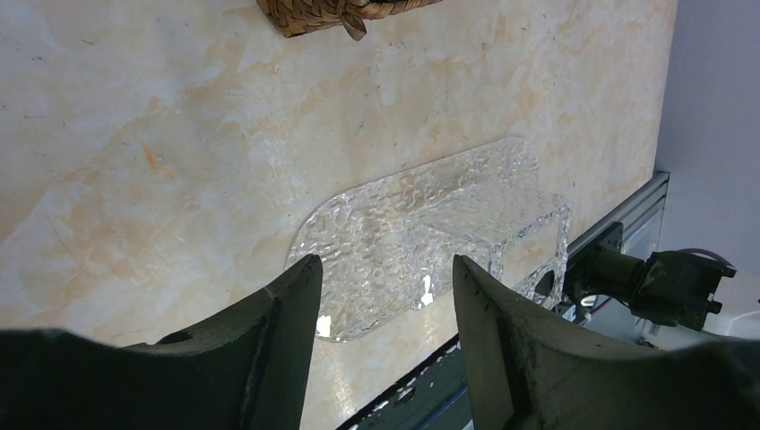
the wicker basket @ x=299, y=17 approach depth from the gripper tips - 0.112 meters
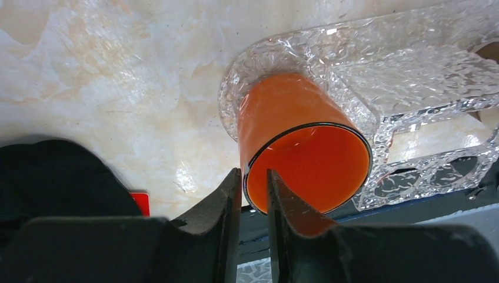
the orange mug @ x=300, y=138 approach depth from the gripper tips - 0.077 meters
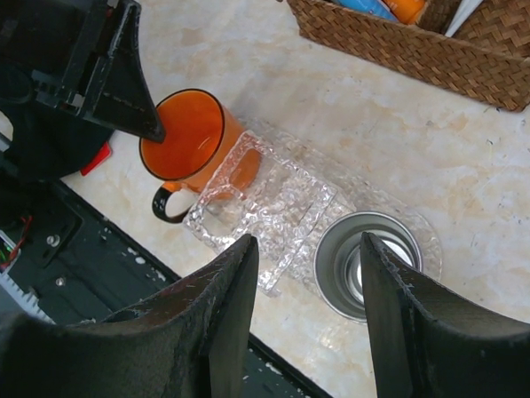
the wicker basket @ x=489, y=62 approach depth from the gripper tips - 0.198 meters
